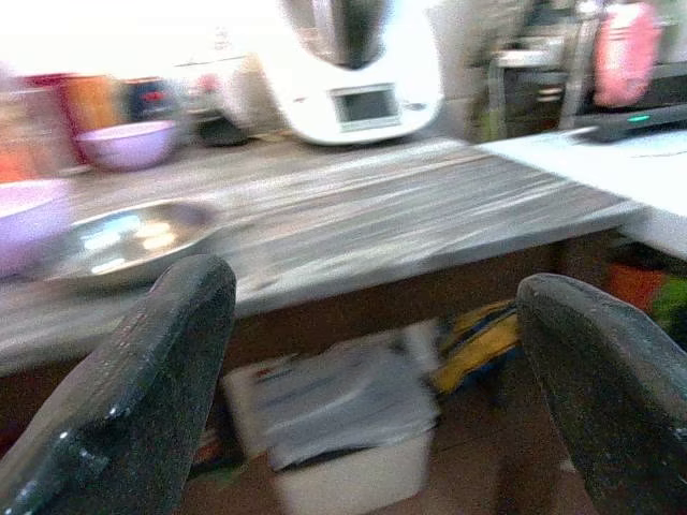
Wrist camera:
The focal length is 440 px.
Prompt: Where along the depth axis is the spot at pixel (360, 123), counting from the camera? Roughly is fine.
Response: 709 mm

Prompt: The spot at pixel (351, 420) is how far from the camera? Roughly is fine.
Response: 809 mm

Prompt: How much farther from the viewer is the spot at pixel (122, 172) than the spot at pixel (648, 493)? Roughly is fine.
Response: 678 mm

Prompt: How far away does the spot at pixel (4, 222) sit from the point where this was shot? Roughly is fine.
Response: 354 mm

